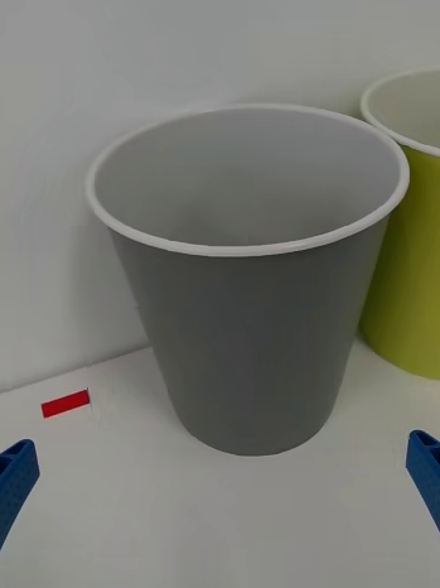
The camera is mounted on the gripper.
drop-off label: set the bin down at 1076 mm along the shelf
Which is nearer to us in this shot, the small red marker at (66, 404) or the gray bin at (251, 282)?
the gray bin

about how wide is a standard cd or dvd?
a standard cd or dvd is about 12 cm across.

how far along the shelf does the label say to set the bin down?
1076 mm

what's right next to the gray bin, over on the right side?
a yellow-green bin

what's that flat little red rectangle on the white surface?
it looks like a short strip of red tape.

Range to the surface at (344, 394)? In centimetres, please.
45.9 cm

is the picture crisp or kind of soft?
a bit soft

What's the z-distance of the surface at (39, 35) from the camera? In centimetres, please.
33.7 cm

